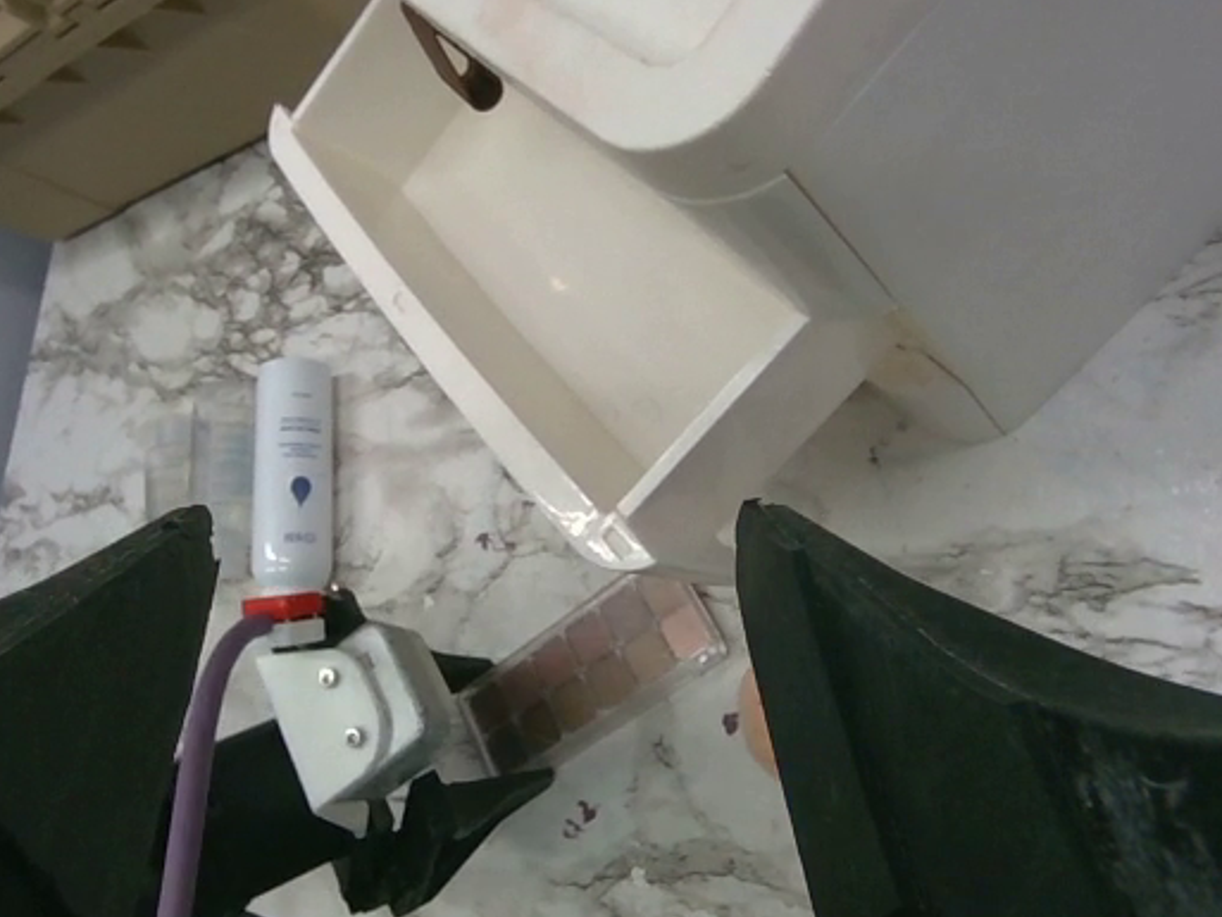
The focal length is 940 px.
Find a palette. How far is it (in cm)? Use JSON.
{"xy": [591, 663], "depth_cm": 41.5}
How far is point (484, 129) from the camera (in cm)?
41.4
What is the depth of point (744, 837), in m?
0.366
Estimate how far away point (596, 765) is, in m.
0.410
